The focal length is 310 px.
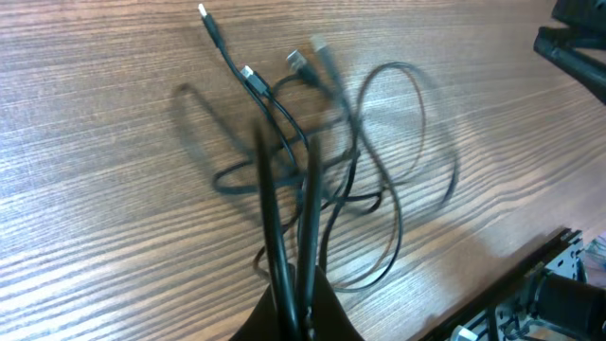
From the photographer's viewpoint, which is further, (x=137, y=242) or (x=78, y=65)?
(x=137, y=242)

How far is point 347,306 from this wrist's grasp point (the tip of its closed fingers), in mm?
225

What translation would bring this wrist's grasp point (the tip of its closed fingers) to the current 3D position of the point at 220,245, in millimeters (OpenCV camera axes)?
(-62, 23, 137)

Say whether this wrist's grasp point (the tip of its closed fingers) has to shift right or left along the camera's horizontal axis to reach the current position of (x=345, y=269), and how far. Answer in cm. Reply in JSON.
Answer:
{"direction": "right", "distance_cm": 4.0}

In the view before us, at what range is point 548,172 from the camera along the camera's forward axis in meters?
0.451

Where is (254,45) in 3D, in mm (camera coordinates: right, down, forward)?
(-38, -96, 234)

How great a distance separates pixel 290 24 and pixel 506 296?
1.318ft

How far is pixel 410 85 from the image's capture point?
0.311 m

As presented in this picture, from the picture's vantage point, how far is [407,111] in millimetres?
312

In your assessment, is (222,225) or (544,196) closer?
(222,225)

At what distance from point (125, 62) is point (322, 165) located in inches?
6.44

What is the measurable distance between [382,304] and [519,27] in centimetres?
38.6

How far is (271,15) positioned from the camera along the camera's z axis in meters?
0.239

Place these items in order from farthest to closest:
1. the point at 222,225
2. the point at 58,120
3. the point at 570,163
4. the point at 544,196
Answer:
the point at 570,163 > the point at 544,196 > the point at 222,225 > the point at 58,120

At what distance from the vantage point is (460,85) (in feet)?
1.139

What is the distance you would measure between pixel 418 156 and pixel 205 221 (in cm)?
22.2

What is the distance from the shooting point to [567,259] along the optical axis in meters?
0.439

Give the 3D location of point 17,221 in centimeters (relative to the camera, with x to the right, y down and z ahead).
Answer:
(-16.6, 2.9, 17.7)

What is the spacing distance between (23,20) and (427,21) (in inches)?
12.94

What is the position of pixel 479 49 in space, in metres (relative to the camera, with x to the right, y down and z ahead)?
(0.207, -0.143, 0.358)

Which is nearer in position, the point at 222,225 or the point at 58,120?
the point at 58,120

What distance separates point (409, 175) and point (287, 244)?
0.149 m

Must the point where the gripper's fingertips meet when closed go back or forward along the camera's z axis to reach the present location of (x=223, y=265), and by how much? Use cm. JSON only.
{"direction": "forward", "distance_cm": 14.0}

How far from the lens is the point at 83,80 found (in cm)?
18.7

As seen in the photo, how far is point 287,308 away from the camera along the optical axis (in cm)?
6.7

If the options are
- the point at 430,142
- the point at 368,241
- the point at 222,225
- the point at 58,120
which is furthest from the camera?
the point at 430,142

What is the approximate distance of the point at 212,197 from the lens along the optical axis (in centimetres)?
22.7
